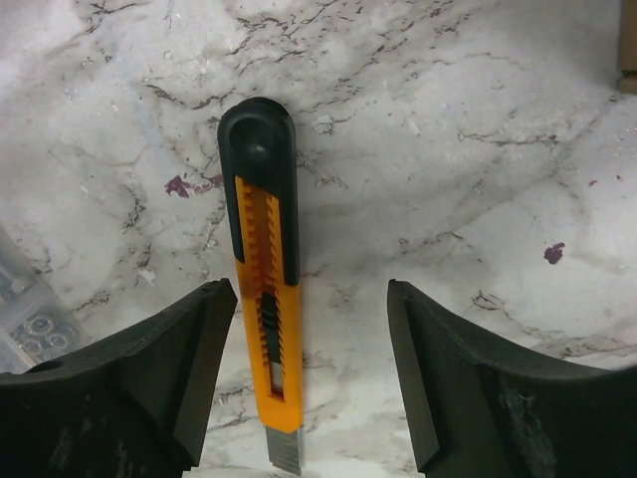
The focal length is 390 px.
the spot at pixel (339, 152) distance from lens	6 inches.
far object the spot at pixel (92, 242) vs the spot at pixel (375, 422)	The spot at pixel (375, 422).
farther from lens, the spot at pixel (195, 336) or the spot at pixel (365, 224)	The spot at pixel (365, 224).
the spot at pixel (372, 381) depth value	8 inches.
Euclidean distance the spot at pixel (228, 45) to the spot at pixel (372, 381)	6 inches.
